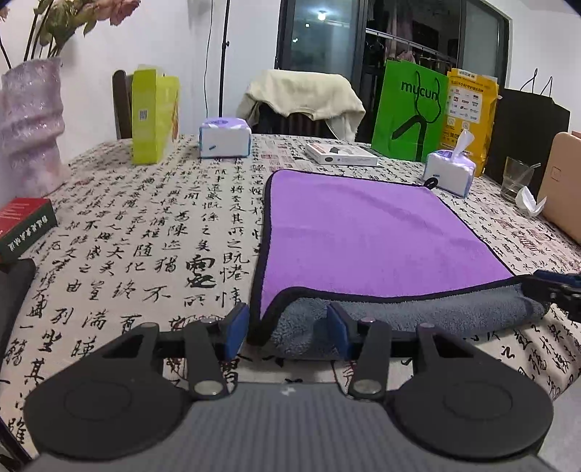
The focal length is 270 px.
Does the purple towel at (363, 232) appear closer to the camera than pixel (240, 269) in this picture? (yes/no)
No
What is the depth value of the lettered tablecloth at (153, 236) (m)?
0.246
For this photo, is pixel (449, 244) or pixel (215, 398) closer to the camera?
pixel (215, 398)
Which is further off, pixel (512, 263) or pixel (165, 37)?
pixel (165, 37)
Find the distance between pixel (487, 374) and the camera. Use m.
0.052
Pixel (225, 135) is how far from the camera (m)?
0.464
